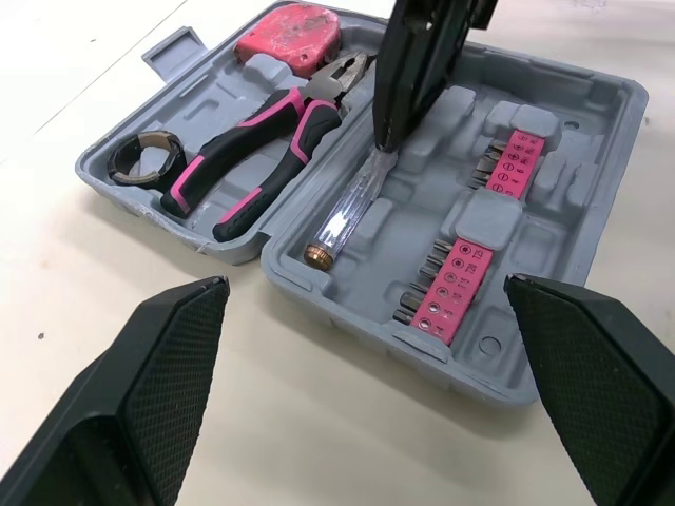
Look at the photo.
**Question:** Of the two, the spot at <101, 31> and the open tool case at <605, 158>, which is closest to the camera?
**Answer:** The open tool case at <605, 158> is in front.

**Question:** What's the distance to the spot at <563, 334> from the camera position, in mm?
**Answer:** I'd say 78 mm.

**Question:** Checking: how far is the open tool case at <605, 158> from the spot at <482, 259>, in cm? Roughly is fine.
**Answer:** roughly 9 cm

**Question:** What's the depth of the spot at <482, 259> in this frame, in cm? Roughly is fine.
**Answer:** The camera is 17 cm from the spot at <482, 259>.

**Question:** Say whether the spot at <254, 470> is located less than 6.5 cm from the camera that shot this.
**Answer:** No

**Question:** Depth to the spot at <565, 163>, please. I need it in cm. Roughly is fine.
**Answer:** 20 cm.

